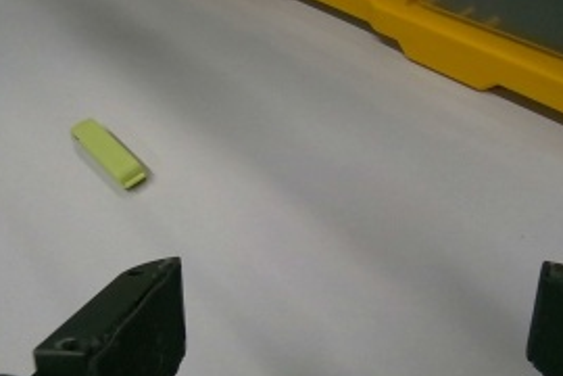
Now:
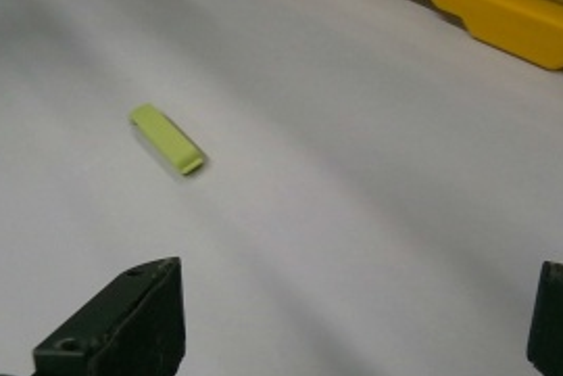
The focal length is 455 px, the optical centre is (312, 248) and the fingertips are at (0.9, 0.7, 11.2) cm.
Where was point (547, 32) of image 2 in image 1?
[474, 55]
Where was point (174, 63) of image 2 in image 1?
[118, 80]
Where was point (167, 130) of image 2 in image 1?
[110, 145]
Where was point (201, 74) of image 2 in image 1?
[145, 90]
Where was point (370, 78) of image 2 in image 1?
[312, 96]
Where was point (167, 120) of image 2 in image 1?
[109, 135]
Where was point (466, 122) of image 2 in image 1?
[402, 137]
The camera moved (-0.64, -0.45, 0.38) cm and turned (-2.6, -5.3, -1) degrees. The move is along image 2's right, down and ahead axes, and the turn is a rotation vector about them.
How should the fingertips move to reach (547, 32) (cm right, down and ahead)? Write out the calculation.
Match in image 1: (474, 55)
Lens distortion: small, but the parallax is too slight for a reliable depth
Depth by eye ≈ 21.3 cm
Right of the camera = (x - centre x) * depth / focal length = (547 - 312) * 21.3 / 455 = 11.0 cm
Down from the camera = (y - centre y) * depth / focal length = (32 - 248) * 21.3 / 455 = -10.1 cm
From the fingertips = (right, down, depth) - fingertips = (11.0, -10.1, 21.3) - (0.9, 0.7, 11.2) = (10.1, -10.8, 10.1) cm
Between the fingers? no
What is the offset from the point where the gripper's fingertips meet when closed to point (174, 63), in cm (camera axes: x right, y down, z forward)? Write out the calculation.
Match in image 1: (118, 80)
Lens distortion: small
Without the rotation = (118, 80) rotated by (2.6, 5.3, 1) degrees = (166, 59)
Parallax in x = 166 - 174 = -8 px, too small to triangulate
Depth by eye ≈ 28.3 cm
Right of the camera = (x - centre x) * depth / focal length = (174 - 312) * 28.3 / 455 = -8.6 cm
Down from the camera = (y - centre y) * depth / focal length = (63 - 248) * 28.3 / 455 = -11.5 cm
From the fingertips = (right, down, depth) - fingertips = (-8.6, -11.5, 28.3) - (0.9, 0.7, 11.2) = (-9.5, -12.2, 17.1) cm
Between the fingers? no
